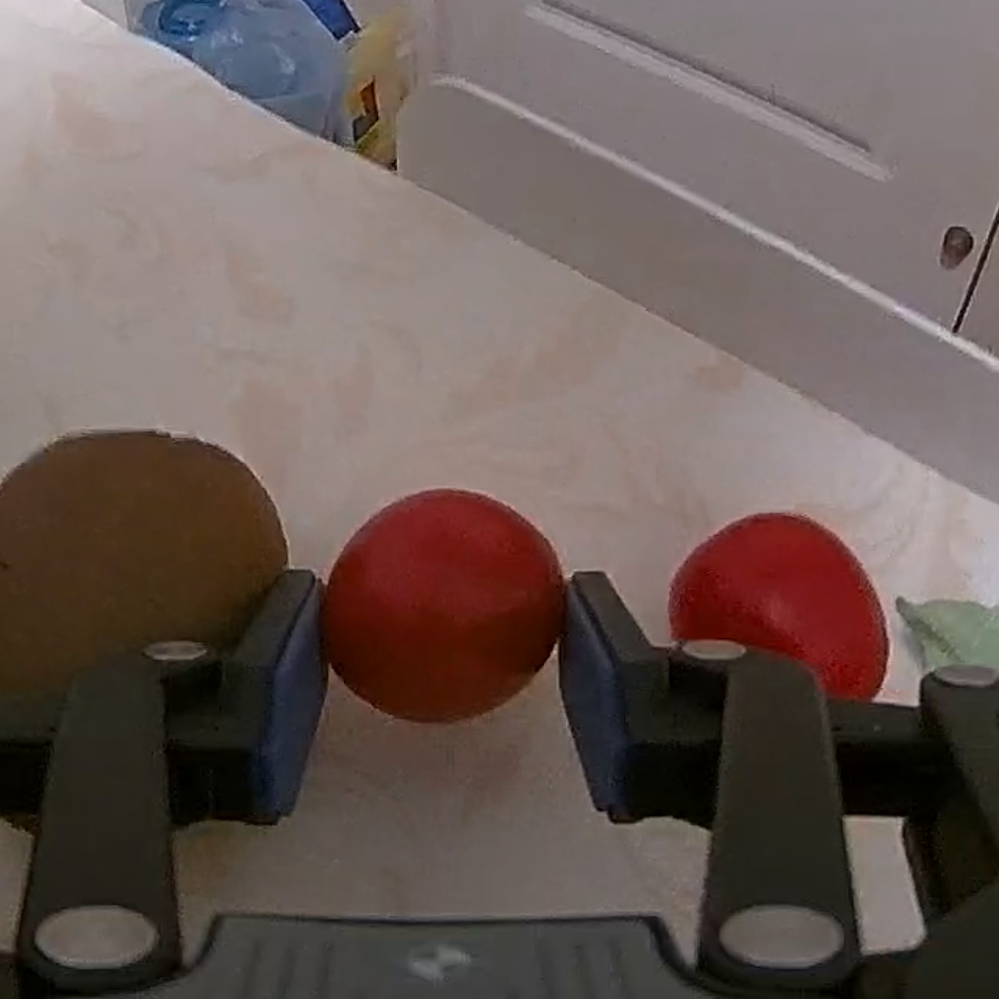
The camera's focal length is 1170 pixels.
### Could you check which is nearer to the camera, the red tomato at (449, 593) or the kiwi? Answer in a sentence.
Depth-wise, of the red tomato at (449, 593) and the kiwi, the nearer is the red tomato.

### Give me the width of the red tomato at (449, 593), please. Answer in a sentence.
To grasp the red tomato at (449, 593), the gripper must open about 2.7 centimeters.

